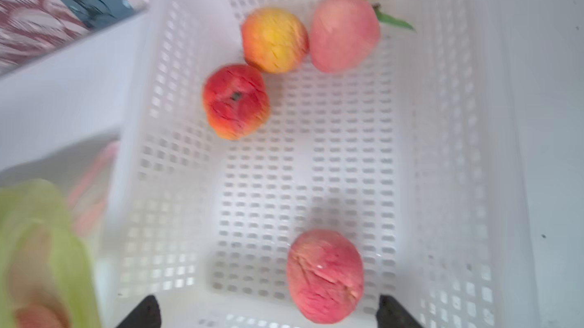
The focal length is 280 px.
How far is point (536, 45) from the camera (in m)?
0.254
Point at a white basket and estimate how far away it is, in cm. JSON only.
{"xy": [381, 156], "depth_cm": 26.4}
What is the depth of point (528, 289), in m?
0.136
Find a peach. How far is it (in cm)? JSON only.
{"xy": [274, 30], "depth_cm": 25.7}
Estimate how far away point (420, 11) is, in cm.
24.7
